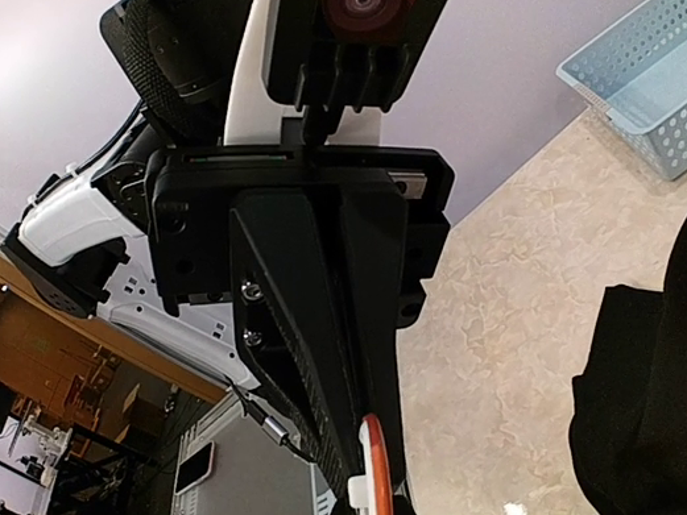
Question: Pixel (600, 273) and pixel (553, 482): which one is nearer to the camera?
A: pixel (600, 273) B: pixel (553, 482)
Answer: B

Question: Pixel (317, 175) and pixel (12, 314): which one is nearer to the camera?
A: pixel (317, 175) B: pixel (12, 314)
Answer: A

Question: Pixel (235, 154) and pixel (456, 33): which one is nearer to the camera?
A: pixel (456, 33) B: pixel (235, 154)
Answer: B

